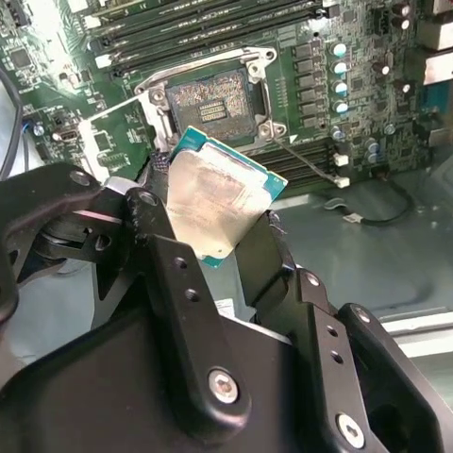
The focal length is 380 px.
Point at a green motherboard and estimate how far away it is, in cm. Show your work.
Pixel: (310, 75)
Opposite edges: (22, 93), (420, 93)
Span in the image = 420 - 22 = 398 px
True span ≈ 29.2 cm
Distance = focal length * true span / span in the image = 380 * 29.2 / 398 = 27.9 cm
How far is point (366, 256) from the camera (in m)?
0.254
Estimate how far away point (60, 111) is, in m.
0.283
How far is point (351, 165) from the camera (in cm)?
30.4
